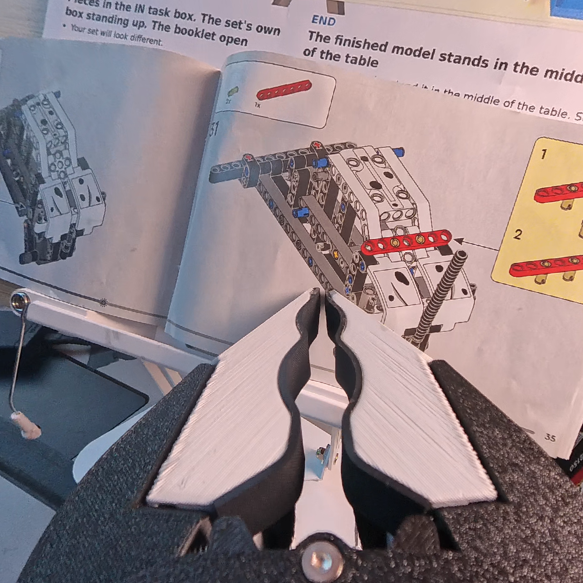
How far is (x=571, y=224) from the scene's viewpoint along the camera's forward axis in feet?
0.434

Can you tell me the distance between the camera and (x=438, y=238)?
0.144 metres

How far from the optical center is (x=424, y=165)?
0.476 feet

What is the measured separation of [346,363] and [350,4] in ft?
0.520

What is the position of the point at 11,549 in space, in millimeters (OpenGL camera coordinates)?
(-181, -169, -239)

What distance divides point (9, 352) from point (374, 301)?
0.396m

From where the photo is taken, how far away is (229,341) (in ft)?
0.530

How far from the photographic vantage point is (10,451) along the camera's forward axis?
30.5 cm

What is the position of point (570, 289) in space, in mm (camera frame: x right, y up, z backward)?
(109, 1, -132)

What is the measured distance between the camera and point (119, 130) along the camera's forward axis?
0.627ft

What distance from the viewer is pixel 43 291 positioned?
0.662 ft

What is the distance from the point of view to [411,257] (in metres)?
0.146

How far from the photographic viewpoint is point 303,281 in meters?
0.156

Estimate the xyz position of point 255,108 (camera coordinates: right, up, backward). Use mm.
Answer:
(-13, 74, -160)

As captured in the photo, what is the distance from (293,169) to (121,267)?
0.098 m
